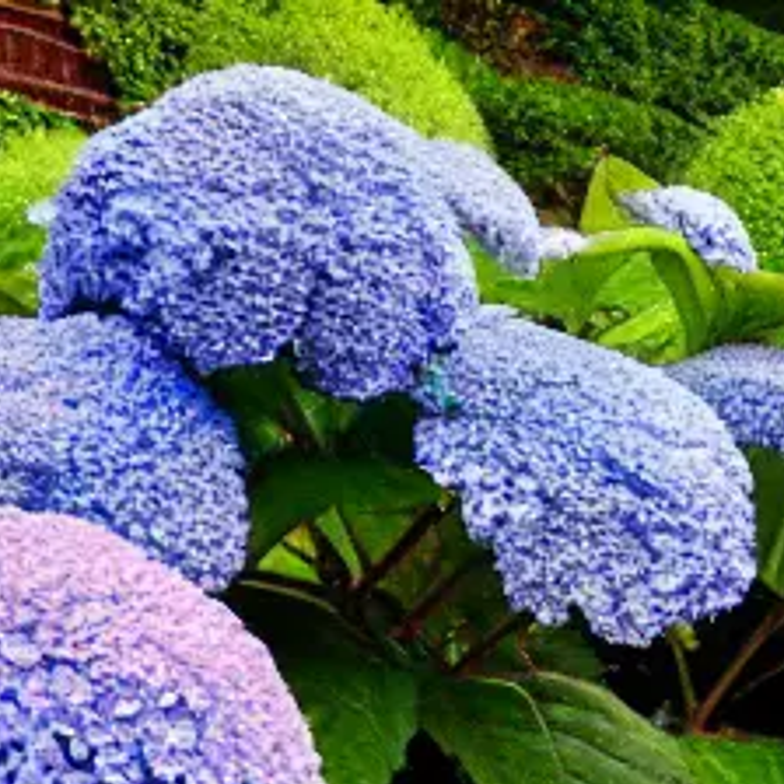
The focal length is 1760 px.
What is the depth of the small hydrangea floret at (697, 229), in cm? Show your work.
Opposite edges: (630, 192), (757, 268)
Actual size ≈ 13.7 cm
Size in pixels = √((757 - 630)² + (268 - 192)²) = 148 px
Distance from the camera = focal length × actual size / size in pixels = 1760 × 13.7 / 148 = 162.9 cm
